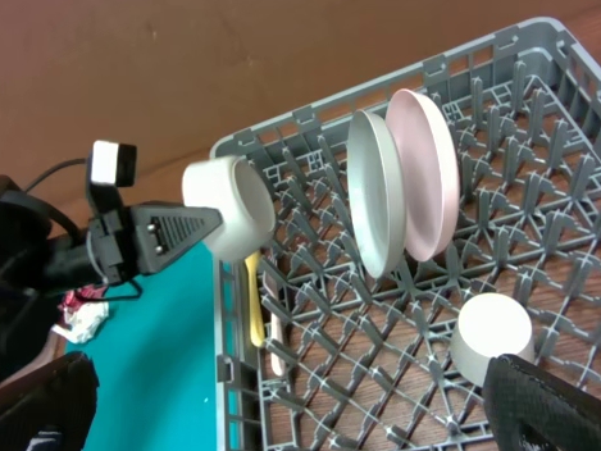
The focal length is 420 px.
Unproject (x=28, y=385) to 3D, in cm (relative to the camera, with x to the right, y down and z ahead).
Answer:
(-4.9, 2.9, 7.3)

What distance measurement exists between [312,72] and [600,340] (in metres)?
0.519

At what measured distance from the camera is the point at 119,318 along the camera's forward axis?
0.648 metres

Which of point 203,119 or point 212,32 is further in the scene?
point 203,119

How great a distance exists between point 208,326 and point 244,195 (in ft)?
0.835

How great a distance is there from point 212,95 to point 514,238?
0.498 m

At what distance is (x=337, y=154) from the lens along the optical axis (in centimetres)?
65.2

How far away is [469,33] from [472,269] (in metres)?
0.385

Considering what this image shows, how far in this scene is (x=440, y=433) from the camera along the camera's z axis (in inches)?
16.62

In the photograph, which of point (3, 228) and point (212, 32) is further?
point (212, 32)

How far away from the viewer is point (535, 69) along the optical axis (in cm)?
56.8

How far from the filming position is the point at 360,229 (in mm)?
521

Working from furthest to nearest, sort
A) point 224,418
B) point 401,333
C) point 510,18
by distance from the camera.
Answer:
point 510,18 → point 401,333 → point 224,418

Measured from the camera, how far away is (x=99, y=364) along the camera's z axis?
618mm

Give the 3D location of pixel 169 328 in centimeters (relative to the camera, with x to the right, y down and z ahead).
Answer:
(-19.3, 15.2, 60.6)

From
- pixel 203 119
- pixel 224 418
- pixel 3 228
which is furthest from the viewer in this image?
pixel 203 119

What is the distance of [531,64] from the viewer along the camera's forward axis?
566 millimetres

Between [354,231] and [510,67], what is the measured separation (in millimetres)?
320

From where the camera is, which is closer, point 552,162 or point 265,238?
point 265,238

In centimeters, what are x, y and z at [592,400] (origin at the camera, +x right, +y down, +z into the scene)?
(4.9, 2.9, 7.0)

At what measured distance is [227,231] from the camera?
0.404m

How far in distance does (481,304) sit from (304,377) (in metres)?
0.230

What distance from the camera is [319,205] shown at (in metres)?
0.619
